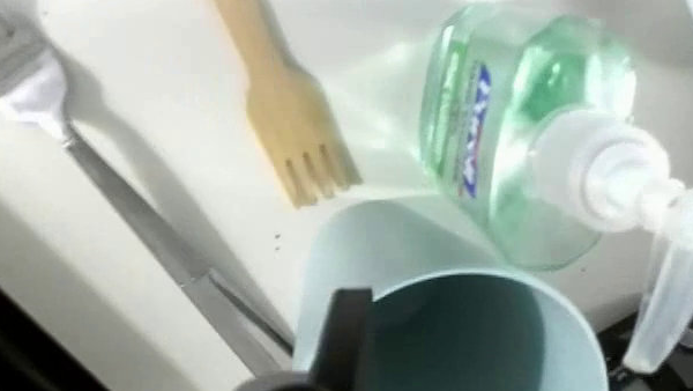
Question: please estimate depth for the wooden fork at 231,13
(Unit: cm)
Answer: 31.1

Question: please estimate depth for the spot at pixel 97,65
(Unit: cm)
Answer: 31.1

Question: please estimate depth for the metal fork at 35,81
(Unit: cm)
Answer: 30.6

